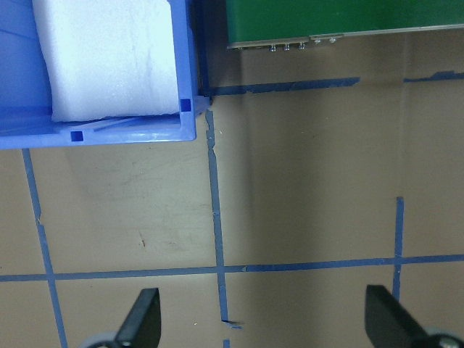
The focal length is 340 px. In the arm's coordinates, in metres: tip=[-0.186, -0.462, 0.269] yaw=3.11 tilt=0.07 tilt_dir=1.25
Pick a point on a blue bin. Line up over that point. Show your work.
Blue bin: pixel (26, 125)
Going straight down, the gripper lands at: (249, 181)
Gap right in the image: about -0.235 m
Gap up in the image: about 0.079 m
Image right, in the arm's axes = (cos(yaw), sin(yaw)) = (cos(3.11), sin(3.11)) = (-1.000, 0.032)
Image up, in the arm's axes = (-sin(yaw), cos(yaw)) = (-0.032, -1.000)
Move = gap right * image right + gap up * image up = -0.235 * (-1.000, 0.032) + 0.079 * (-0.032, -1.000) = (0.232, -0.087) m
Goal = tip + move = (-0.186, -0.462) + (0.232, -0.087) = (0.046, -0.549) m
Length of the move = sqrt(0.232^2 + (-0.087)^2) = 0.248 m
Lined up to begin with (within 0.02 m)? 0.248 >= 0.02, so no
